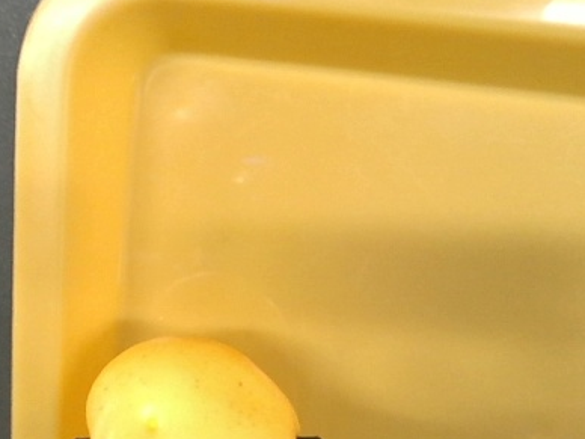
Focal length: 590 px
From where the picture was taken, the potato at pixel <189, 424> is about 13.2 centimeters away.
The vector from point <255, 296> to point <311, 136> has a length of 5.2 centimeters.
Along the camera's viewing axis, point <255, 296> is 18.3 centimeters out.
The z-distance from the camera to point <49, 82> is 14.6 centimeters.
